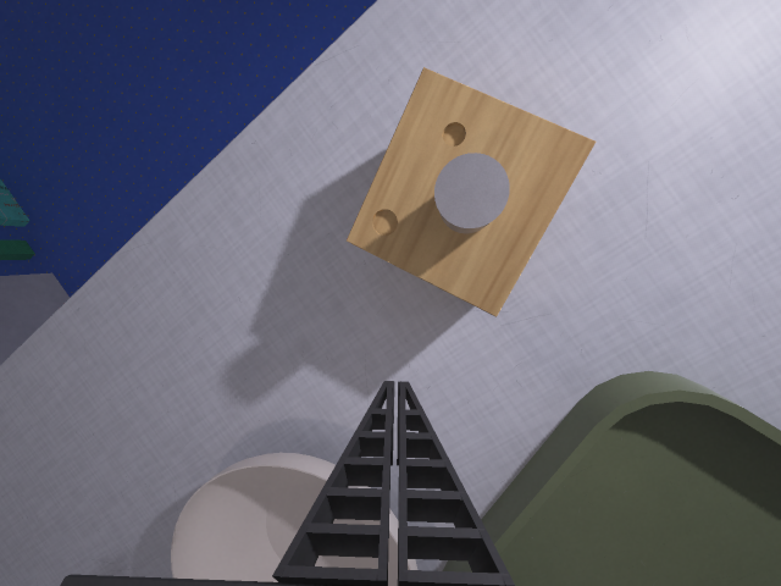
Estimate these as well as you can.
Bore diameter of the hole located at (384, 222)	1.4 cm
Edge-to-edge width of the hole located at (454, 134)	1.2 cm
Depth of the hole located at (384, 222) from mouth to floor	0.4 cm
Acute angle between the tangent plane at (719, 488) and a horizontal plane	0 deg
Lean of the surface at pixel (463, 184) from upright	90 deg
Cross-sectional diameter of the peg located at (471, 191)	2.9 cm
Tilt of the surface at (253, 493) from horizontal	25 deg
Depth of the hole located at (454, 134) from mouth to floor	0.4 cm
